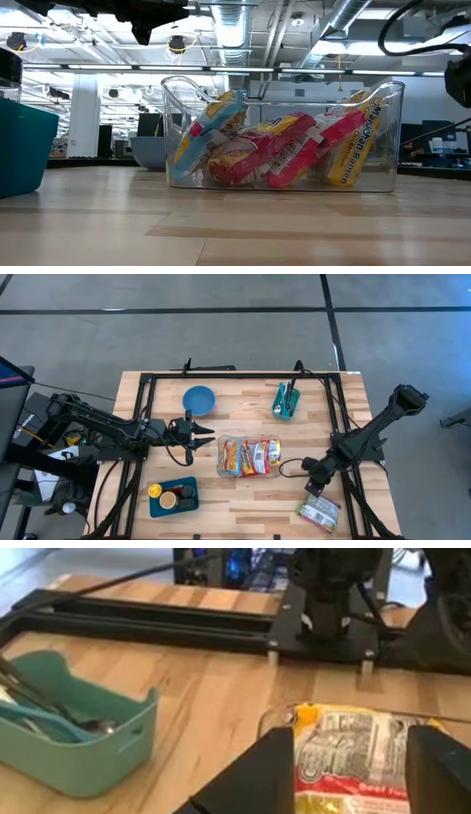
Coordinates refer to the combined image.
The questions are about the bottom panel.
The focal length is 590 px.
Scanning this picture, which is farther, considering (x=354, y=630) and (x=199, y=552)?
(x=199, y=552)

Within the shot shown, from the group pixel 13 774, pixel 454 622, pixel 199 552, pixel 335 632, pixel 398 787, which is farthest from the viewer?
pixel 199 552

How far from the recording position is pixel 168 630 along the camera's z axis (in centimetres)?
70.5

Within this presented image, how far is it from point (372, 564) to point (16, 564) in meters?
3.020

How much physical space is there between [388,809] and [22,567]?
3251mm

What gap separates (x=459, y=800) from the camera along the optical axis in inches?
3.04

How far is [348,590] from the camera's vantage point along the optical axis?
65.0 centimetres

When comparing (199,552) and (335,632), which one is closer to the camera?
(335,632)

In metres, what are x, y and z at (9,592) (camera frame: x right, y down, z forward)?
(-1.082, -0.433, 2.955)

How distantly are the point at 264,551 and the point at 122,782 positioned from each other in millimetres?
2511

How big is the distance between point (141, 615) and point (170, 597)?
0.078m

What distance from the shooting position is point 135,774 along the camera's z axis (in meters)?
0.500

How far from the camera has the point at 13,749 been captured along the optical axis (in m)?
0.476

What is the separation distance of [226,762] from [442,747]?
0.428 m

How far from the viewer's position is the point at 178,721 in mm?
569

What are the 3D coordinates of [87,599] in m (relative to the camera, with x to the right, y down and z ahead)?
(-0.186, -0.105, 0.770)

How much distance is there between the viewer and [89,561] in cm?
332.3

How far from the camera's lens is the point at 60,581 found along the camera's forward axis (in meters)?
0.859

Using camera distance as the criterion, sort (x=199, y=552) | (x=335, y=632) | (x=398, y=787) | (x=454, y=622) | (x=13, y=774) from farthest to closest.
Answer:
(x=199, y=552), (x=335, y=632), (x=13, y=774), (x=454, y=622), (x=398, y=787)

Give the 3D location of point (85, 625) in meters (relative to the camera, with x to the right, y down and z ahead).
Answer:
(-0.175, -0.067, 0.715)

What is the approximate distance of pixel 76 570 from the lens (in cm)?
320.0

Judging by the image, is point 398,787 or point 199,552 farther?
point 199,552

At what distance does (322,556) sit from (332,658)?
0.118 meters
